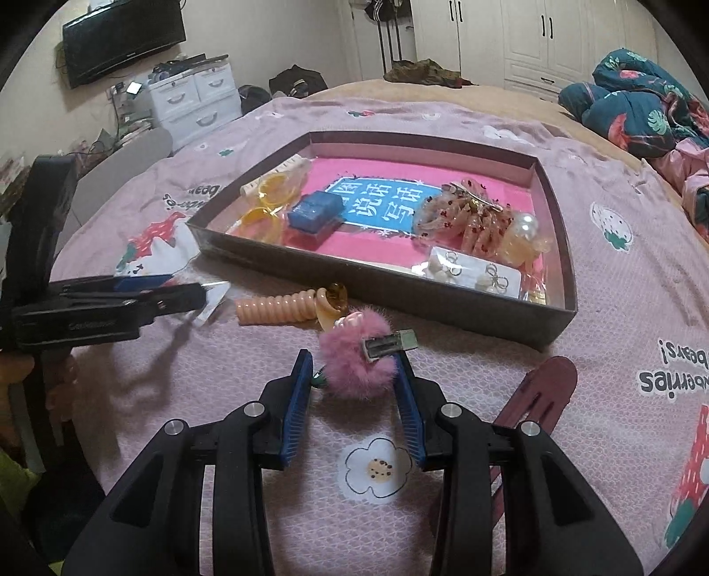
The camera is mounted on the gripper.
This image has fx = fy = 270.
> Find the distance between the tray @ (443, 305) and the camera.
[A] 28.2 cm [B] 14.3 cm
B
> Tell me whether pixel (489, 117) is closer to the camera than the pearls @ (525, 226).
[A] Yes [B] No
B
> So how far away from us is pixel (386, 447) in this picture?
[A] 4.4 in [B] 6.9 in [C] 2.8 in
A
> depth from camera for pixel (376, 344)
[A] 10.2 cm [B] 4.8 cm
A
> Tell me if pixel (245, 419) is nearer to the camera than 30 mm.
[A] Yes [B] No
B
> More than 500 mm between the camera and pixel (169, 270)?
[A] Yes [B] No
B
